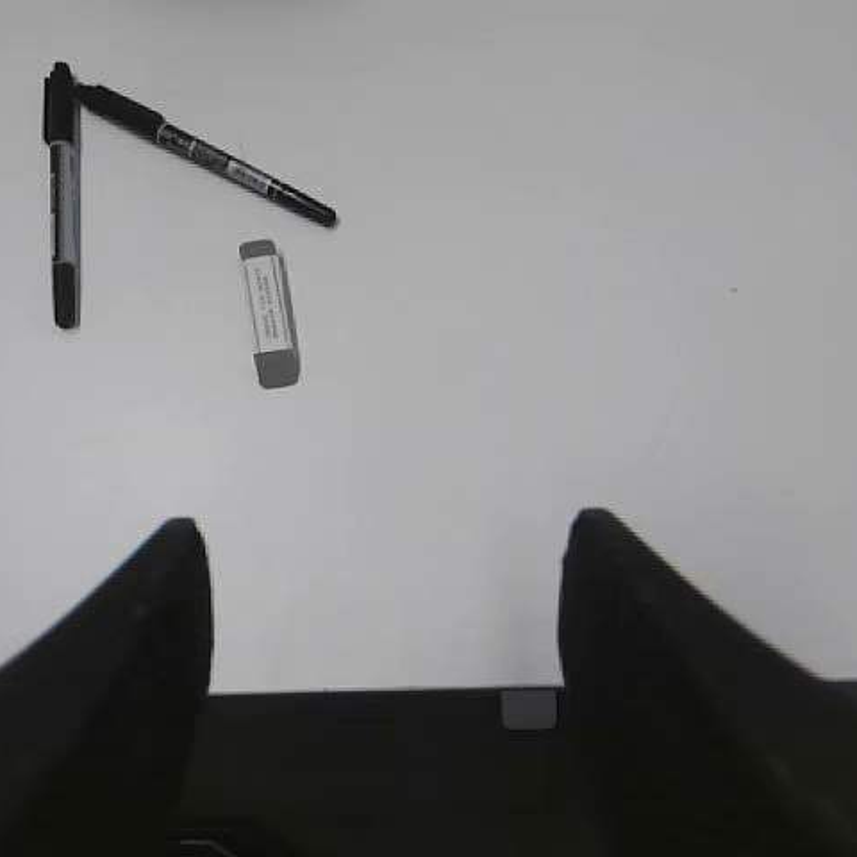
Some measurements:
The distance from the fingertips to the black pen @ [106, 102] is 0.355 metres.
